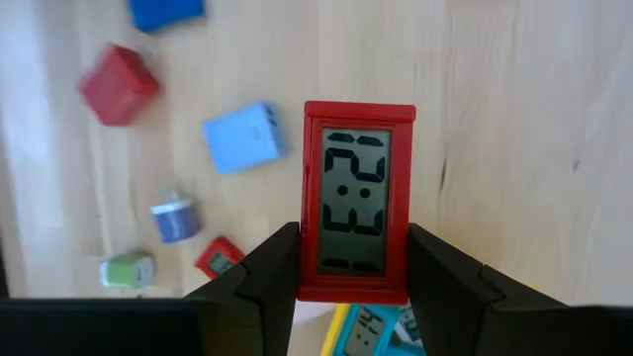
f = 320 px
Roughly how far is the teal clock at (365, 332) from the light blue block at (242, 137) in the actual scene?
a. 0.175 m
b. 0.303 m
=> a
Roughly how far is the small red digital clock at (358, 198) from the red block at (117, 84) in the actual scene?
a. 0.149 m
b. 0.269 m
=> b
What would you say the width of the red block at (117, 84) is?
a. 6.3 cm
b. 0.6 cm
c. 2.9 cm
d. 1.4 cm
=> a
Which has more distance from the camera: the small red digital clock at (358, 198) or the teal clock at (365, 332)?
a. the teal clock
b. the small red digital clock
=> a
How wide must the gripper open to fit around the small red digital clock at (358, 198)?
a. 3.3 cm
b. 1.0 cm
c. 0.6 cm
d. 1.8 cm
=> a
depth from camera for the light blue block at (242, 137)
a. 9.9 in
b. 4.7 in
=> a
